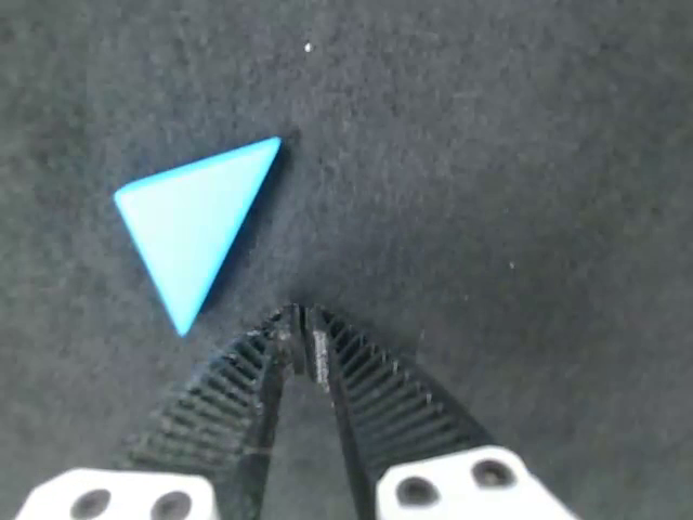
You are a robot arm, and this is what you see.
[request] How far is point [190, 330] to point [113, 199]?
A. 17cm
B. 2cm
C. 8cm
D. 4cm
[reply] D
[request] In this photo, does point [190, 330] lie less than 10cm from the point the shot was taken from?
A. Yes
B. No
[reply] B
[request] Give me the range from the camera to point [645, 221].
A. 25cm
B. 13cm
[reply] B
